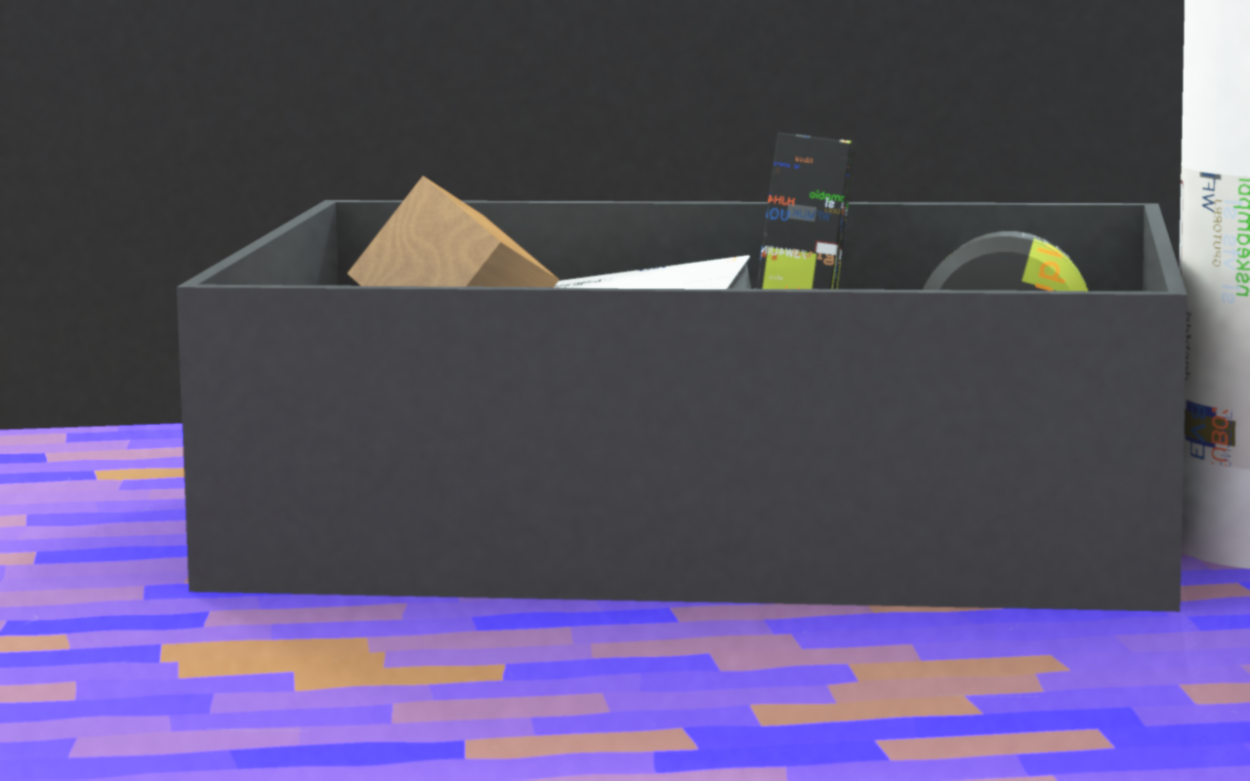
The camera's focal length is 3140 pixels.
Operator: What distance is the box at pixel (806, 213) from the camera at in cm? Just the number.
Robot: 130.6
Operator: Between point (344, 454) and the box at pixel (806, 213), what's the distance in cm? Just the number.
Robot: 23.2
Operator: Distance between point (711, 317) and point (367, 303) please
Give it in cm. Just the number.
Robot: 13.1
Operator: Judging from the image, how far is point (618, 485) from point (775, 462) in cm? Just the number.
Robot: 6.1
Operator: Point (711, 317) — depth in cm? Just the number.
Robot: 117.4
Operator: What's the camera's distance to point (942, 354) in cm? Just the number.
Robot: 116.6
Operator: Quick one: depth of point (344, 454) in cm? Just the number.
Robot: 120.2
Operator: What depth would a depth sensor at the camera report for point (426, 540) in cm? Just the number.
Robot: 120.4
